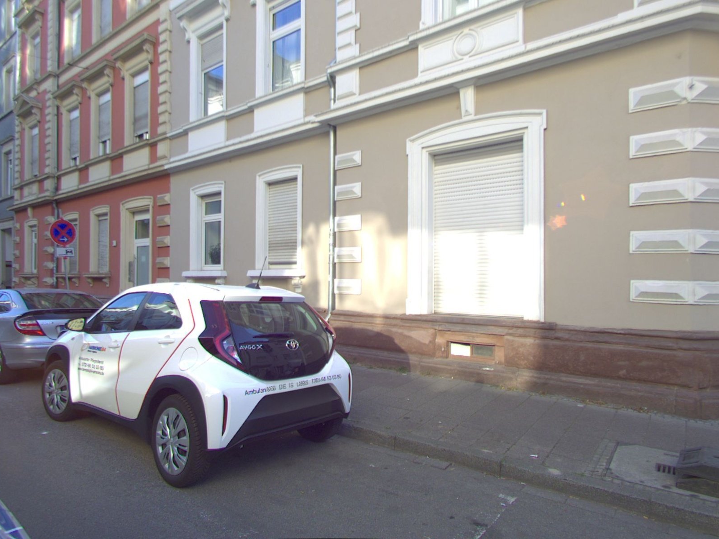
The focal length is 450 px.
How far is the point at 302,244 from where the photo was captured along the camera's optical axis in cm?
855

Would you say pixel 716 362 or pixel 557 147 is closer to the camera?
pixel 716 362

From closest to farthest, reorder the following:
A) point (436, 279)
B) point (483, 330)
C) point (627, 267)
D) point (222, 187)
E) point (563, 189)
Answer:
point (627, 267) → point (563, 189) → point (483, 330) → point (436, 279) → point (222, 187)

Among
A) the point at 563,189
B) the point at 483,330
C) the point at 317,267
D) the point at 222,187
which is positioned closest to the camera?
the point at 563,189

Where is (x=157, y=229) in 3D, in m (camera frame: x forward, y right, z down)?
(11.54, -5.34, -1.02)

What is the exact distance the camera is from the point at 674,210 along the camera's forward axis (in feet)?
16.7

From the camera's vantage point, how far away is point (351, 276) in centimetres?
765

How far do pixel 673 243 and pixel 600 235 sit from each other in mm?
702

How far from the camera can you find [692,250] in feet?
16.4

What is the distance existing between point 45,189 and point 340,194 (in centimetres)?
1360

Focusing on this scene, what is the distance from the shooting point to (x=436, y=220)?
7.02 metres

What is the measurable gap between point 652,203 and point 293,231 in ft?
19.3

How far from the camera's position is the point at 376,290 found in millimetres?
7313

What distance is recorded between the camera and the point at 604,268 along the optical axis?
5.49 meters

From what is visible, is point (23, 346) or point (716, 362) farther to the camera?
point (23, 346)

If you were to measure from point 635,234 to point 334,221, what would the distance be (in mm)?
4531

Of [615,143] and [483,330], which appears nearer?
[615,143]

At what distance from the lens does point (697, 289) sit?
4.98 meters

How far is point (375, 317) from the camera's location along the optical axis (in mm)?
7232

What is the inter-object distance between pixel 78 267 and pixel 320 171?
35.0 ft

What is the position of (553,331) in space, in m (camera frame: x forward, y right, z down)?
(5.71, 2.39, 0.75)

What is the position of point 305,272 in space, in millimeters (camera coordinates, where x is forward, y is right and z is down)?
(8479, -1037, 56)

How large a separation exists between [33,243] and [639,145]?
64.7 feet
